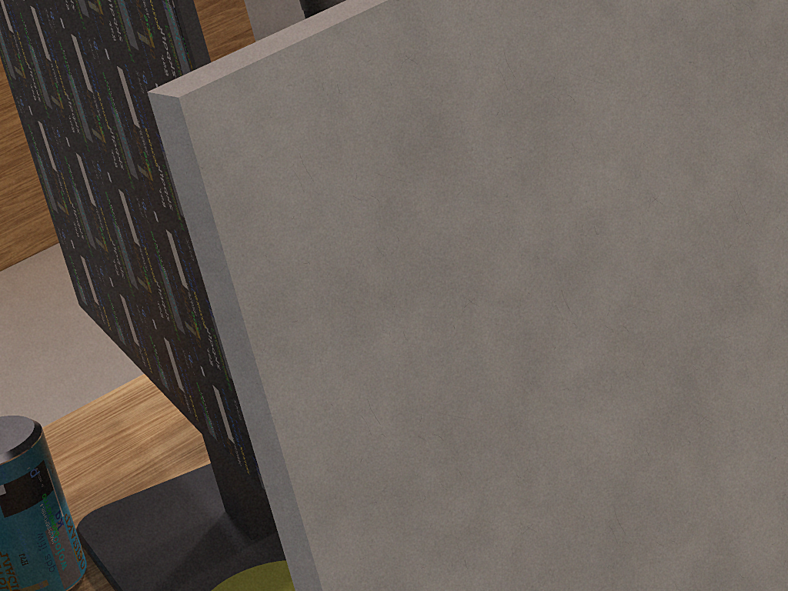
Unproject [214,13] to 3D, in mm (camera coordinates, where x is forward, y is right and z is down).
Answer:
(4713, -325, -510)

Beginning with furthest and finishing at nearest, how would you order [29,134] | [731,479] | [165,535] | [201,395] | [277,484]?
[29,134], [165,535], [201,395], [731,479], [277,484]

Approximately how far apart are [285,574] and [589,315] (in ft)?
1.38

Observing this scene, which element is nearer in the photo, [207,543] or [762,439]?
[762,439]

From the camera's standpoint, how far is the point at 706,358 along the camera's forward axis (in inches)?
41.82

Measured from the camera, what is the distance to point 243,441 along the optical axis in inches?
60.36

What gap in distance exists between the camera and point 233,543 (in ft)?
5.51

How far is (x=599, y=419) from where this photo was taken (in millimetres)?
1031

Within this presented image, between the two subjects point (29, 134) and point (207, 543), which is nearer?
point (207, 543)

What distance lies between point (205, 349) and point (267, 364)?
61.6cm

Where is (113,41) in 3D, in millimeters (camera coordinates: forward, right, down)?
(1468, -158, -143)

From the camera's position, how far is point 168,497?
1767 mm

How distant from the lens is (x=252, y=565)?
164.3 centimetres

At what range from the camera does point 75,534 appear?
1700 mm

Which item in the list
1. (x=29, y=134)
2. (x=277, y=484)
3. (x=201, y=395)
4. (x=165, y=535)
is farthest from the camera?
(x=29, y=134)

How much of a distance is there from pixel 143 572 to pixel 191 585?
4.8cm

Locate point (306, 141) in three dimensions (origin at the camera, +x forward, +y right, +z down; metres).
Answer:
(0.922, -0.031, -0.054)

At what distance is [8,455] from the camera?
5.403 ft

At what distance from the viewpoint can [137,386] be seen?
1987 millimetres

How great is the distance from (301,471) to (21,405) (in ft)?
10.00

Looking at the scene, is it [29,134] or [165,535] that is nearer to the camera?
[165,535]

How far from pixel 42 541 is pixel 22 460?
57 millimetres

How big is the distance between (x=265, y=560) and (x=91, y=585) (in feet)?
0.42
